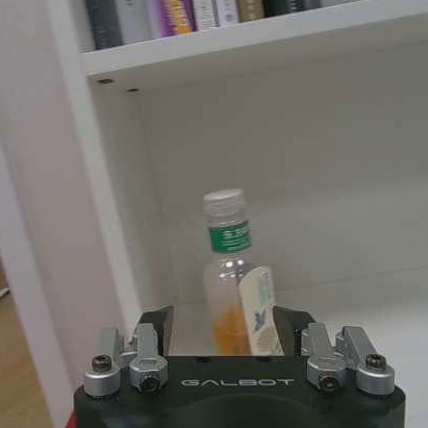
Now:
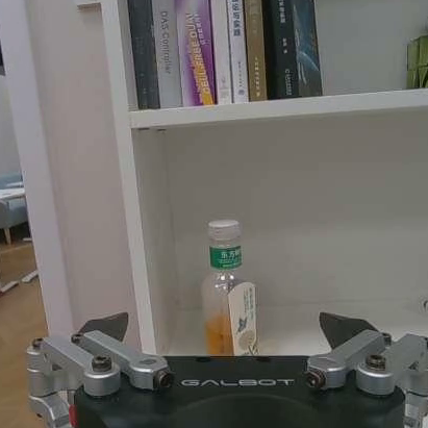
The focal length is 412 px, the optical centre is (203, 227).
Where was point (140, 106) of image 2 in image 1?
[97, 48]
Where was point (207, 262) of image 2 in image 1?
[207, 246]
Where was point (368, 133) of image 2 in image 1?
[383, 71]
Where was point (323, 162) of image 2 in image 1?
[332, 112]
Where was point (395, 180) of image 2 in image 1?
[419, 125]
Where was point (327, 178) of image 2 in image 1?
[338, 131]
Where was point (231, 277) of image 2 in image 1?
[240, 262]
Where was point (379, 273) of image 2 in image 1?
[408, 237]
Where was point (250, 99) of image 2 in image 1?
[242, 25]
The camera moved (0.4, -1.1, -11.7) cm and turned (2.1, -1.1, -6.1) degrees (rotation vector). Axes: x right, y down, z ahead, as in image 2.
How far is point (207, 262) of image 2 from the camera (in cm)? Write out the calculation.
In image 1: (207, 246)
Lens distortion: small
With the camera's turn undone = (207, 246) rotated by (-2.1, 1.1, 6.1) degrees = (212, 262)
Parallax in x = 212 - 207 = 5 px, too small to triangulate
Depth ~ 74.2 cm
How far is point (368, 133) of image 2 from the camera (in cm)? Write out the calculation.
In image 1: (383, 71)
Lens distortion: small
With the camera's turn undone = (383, 71) rotated by (-2.1, 1.1, 6.1) degrees = (405, 107)
Parallax in x = 405 - 368 = 37 px
Pixels from centre = 405 - 203 = 202 px
Depth = (focal length * move right - pixels from centre * move ahead) / parallax = (412 * 0.4 - 202 * (-11.7)) / 37 = (164.8 - (-2363.4)) / 37 = 2528.2 / 37 = 68.3 cm
